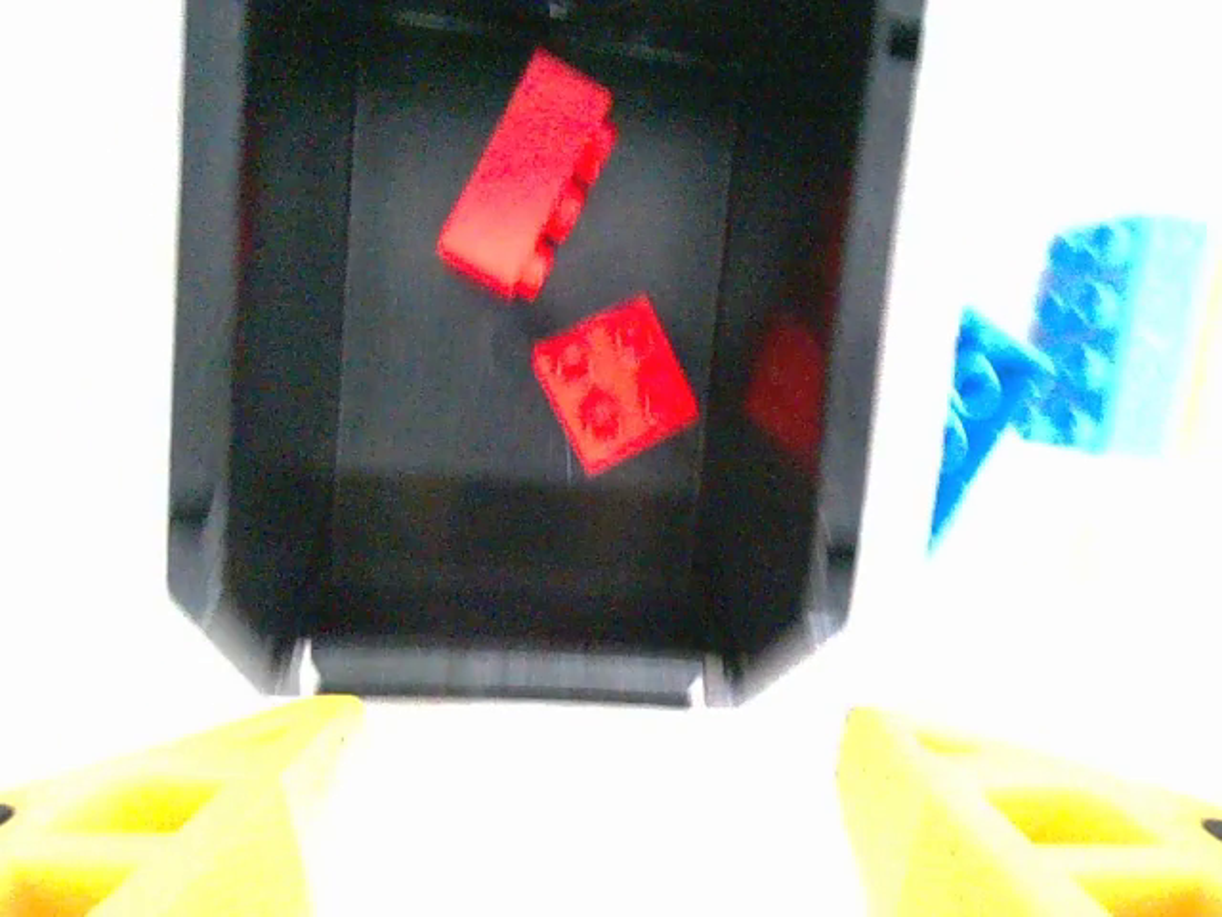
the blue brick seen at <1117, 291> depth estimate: 19.0 cm.
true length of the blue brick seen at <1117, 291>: 6.0 cm.
